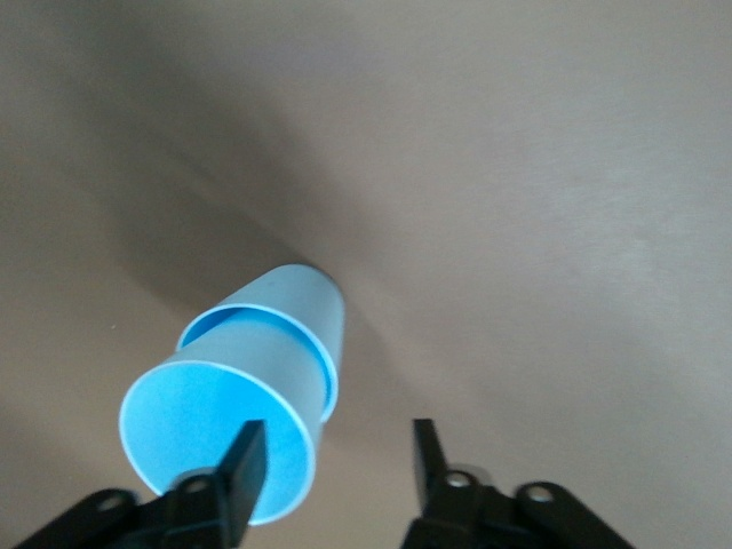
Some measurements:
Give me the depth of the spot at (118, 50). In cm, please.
It's about 24cm away.

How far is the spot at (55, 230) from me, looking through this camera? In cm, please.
Its depth is about 29cm.

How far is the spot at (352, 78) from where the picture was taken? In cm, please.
I'd say 23cm.

